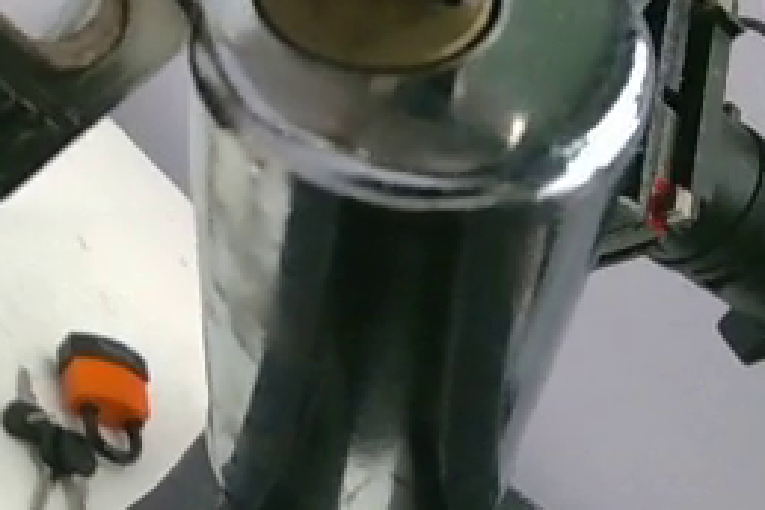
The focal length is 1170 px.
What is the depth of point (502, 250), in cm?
7.4
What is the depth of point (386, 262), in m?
0.075
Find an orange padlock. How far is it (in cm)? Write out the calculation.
Location: (105, 378)
Edge pixels: (63, 397), (146, 397)
Size in the image = 146 − 63 = 83 px
Actual size ≈ 4.1 cm
Depth = focal length × actual size ÷ size in the image = 1170 × 4.1 ÷ 83 = 57.8 cm
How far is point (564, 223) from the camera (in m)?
0.074
